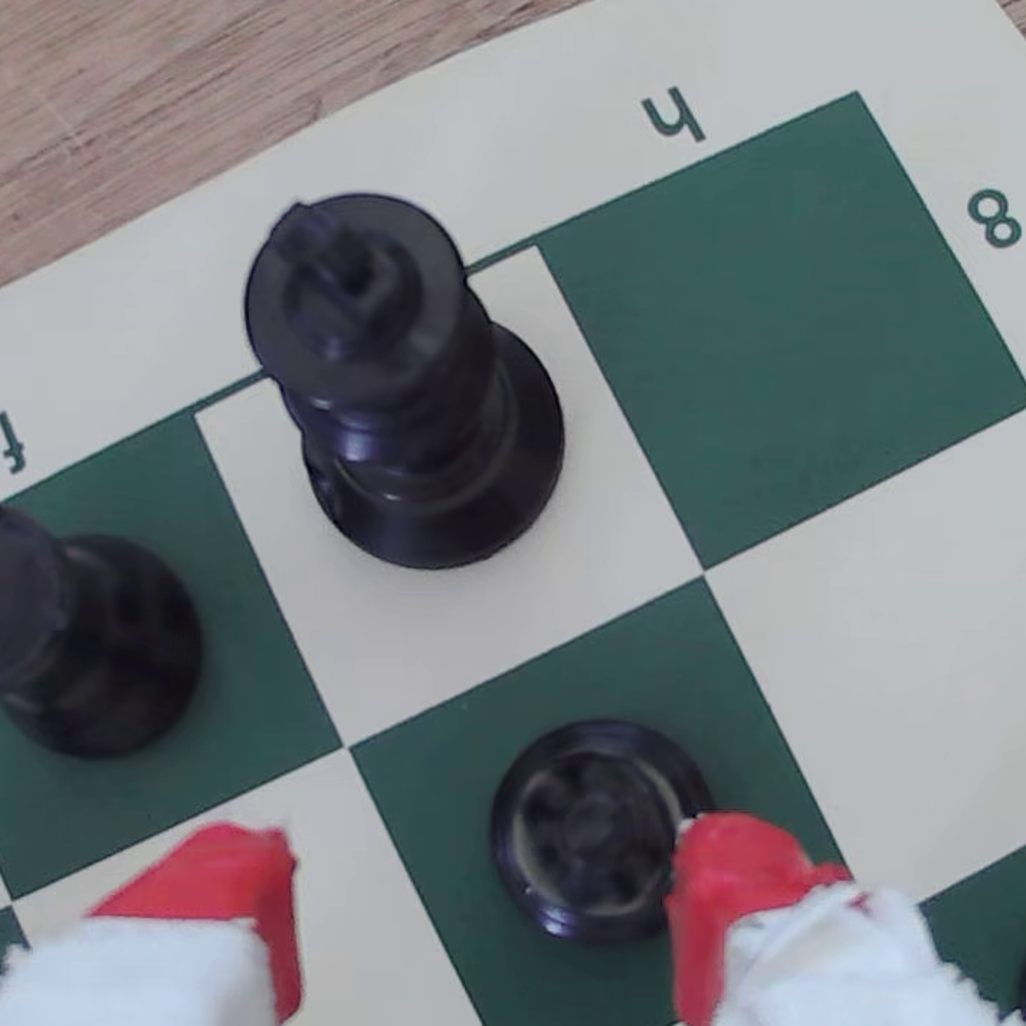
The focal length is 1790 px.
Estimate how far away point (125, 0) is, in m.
0.185
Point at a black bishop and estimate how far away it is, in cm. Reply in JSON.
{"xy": [597, 831], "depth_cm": 14.7}
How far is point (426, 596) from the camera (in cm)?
16.9
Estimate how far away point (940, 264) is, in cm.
17.2
